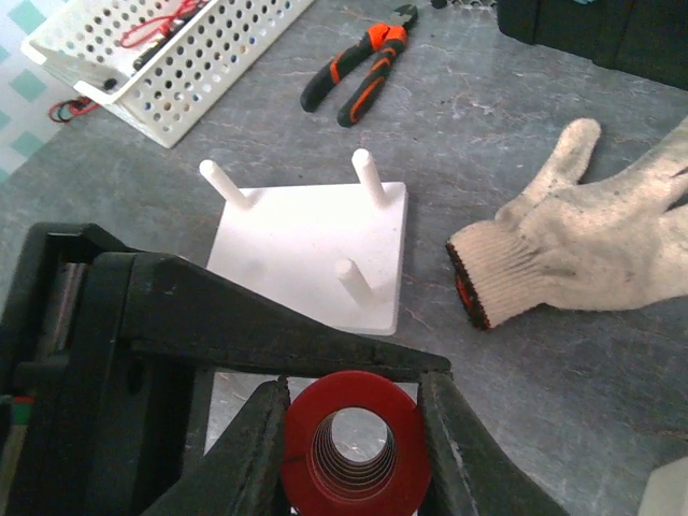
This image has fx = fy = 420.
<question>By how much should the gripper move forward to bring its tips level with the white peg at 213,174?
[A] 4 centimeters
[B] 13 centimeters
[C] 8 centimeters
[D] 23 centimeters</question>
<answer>D</answer>
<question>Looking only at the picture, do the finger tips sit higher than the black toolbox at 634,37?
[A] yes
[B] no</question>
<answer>B</answer>
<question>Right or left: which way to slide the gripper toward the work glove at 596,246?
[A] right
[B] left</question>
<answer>A</answer>
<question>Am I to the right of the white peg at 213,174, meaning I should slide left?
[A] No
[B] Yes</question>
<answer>B</answer>
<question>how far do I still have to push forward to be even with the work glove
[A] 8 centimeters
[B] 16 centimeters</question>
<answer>B</answer>
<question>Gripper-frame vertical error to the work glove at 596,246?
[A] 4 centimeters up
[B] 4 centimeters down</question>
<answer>B</answer>
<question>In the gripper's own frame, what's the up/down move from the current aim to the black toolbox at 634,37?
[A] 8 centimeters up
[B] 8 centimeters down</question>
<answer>A</answer>
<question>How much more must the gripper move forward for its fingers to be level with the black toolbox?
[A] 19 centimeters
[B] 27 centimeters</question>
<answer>B</answer>
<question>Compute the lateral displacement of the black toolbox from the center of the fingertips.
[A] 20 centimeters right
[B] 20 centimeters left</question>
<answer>A</answer>
